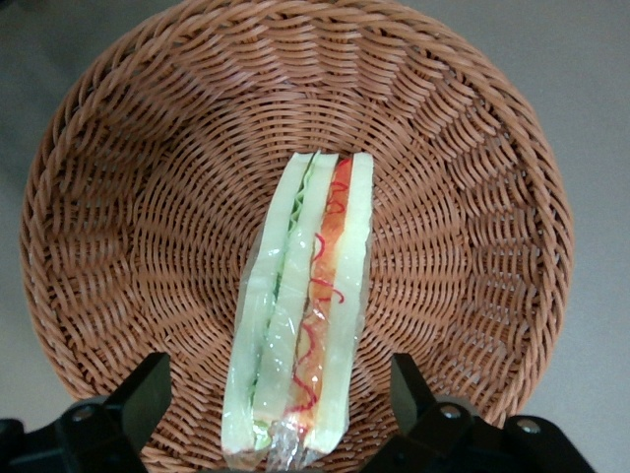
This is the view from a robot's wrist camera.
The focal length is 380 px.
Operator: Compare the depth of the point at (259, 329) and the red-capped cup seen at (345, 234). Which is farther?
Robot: Not in this picture
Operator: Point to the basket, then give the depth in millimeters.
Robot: (148, 197), 237 mm
